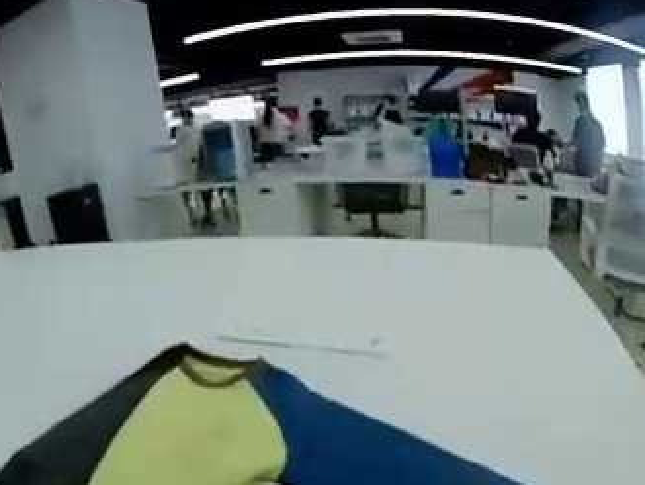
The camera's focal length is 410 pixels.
Query: For this image, determine the depth of the spot at pixel 163,198.
Result: 3.36 m
Query: I'd like to know which is nearer the camera: the spot at pixel 393,341 or the large white table at 403,304.
Result: the spot at pixel 393,341
Query: At what distance from the camera does the spot at pixel 266,182 appear?
Result: 2.56 m
Query: Could you check which is nearer to the camera, the spot at pixel 348,245 or the spot at pixel 22,173?
Result: the spot at pixel 348,245
Query: So how far away from us is the spot at pixel 331,90 in this picture?
Result: 6.77 m
Query: Give the depth of the spot at pixel 452,233 relative to the camera.
Result: 2.42 m
